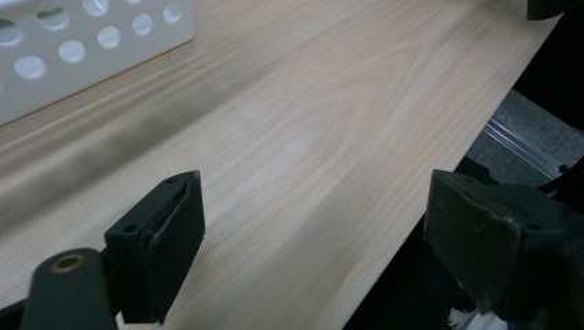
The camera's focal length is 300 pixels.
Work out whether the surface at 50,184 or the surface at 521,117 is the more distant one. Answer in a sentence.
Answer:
The surface at 521,117 sits farther back.
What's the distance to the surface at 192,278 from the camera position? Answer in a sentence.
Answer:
The depth is 106 mm.
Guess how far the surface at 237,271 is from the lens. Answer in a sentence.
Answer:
I'd say 110 mm.
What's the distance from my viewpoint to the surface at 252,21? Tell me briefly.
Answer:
Depth: 178 mm.
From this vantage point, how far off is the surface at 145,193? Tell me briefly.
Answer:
Looks like 117 mm.
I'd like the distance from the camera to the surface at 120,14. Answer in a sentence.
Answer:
It's about 119 mm away.
